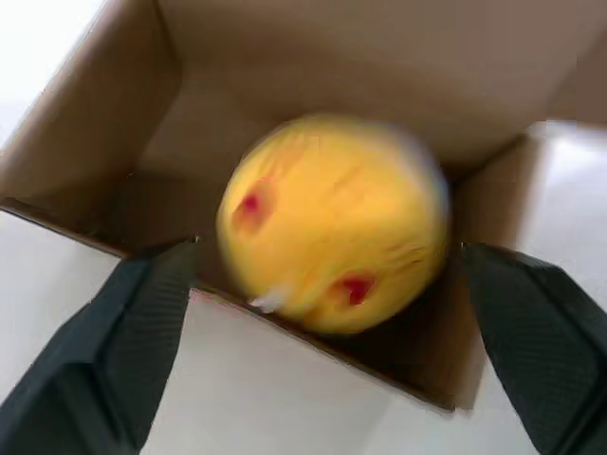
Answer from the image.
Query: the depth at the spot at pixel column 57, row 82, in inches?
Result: 4.7 in
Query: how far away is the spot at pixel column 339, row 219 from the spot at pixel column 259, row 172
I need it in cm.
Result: 3.2 cm
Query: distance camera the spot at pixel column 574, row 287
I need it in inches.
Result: 2.7 in
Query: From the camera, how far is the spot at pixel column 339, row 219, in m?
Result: 0.114 m
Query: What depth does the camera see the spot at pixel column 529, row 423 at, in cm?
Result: 7.0 cm
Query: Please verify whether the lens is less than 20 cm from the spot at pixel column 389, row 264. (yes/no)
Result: yes
